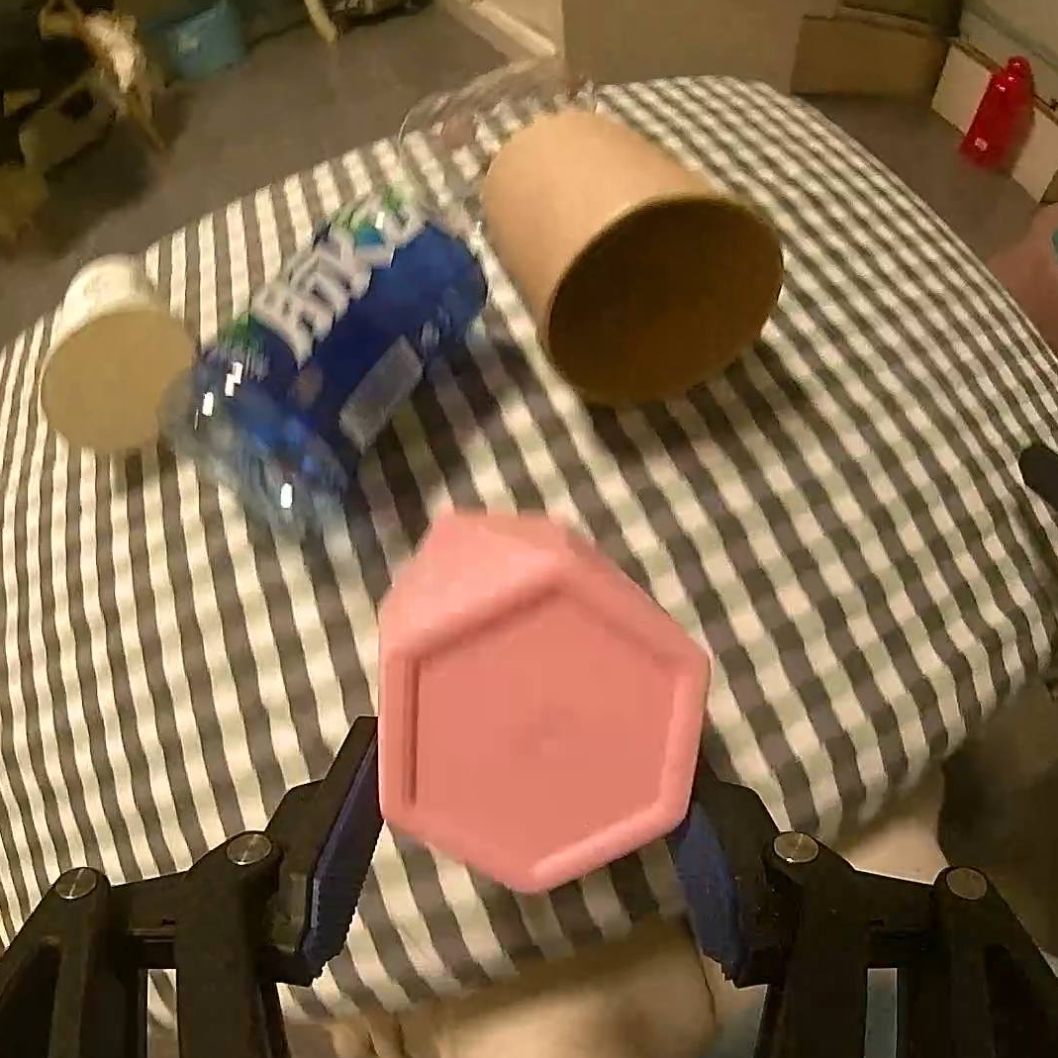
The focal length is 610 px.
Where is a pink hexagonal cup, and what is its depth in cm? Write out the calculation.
Location: (542, 702)
Endpoints: (377, 685), (703, 727)
Apparent size = √((703 - 377)² + (727 - 685)²) = 329 px
Actual size ≈ 4.8 cm
Distance from the camera = focal length · actual size / apparent size = 610 · 4.8 / 329 = 8.9 cm
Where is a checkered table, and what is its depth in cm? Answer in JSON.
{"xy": [838, 542], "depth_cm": 18.9}
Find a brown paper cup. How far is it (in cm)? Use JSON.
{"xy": [640, 265], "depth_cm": 21.5}
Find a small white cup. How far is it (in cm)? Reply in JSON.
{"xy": [110, 355], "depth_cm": 18.6}
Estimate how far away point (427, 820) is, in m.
0.08
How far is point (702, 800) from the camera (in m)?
0.09
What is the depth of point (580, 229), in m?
0.15
